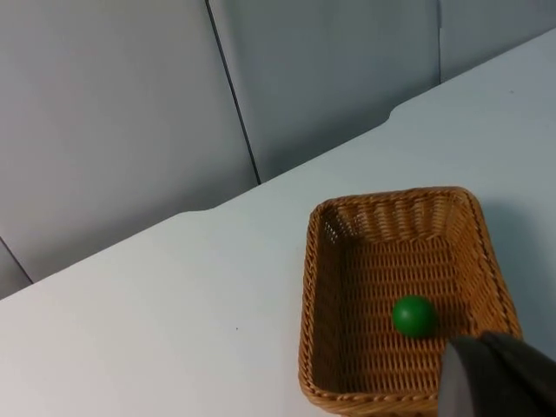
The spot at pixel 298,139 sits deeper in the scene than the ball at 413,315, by 37.6 centimeters.
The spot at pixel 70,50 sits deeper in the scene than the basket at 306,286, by 10.8 centimeters.
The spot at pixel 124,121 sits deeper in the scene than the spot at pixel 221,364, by 16.4 centimeters.
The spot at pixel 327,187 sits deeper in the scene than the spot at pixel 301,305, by 17.8 centimeters.
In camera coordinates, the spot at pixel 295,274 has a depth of 67.5 centimeters.
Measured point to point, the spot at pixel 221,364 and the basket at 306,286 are 13.0 centimeters apart.
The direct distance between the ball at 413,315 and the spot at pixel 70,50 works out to 52.4 centimeters.
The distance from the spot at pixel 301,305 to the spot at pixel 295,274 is 5.4 centimeters.
